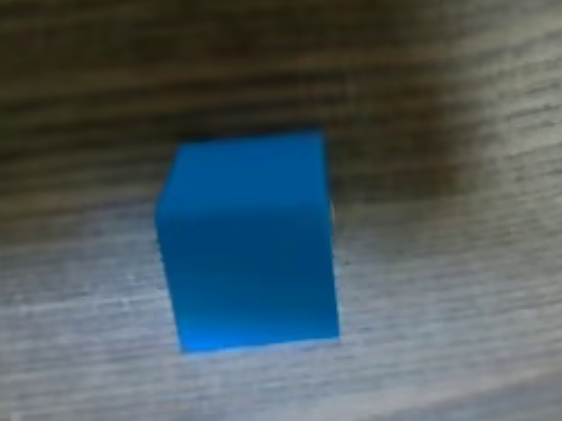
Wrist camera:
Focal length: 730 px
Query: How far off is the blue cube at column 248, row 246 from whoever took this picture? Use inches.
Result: 4.2 in
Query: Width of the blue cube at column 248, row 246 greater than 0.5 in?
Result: yes
